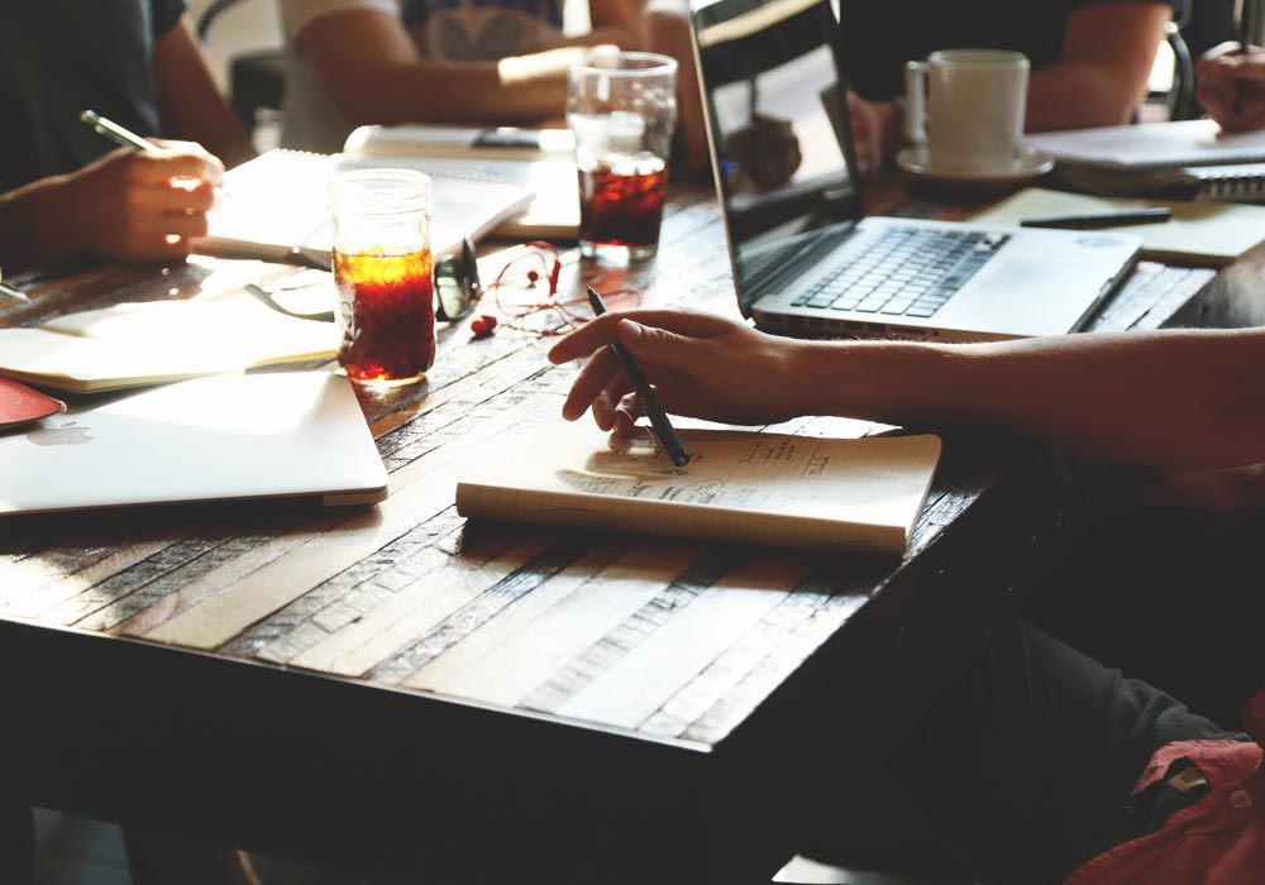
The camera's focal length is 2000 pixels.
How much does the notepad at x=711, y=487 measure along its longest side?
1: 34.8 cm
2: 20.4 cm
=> 2
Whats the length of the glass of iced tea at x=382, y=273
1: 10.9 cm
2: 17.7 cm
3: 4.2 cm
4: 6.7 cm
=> 1
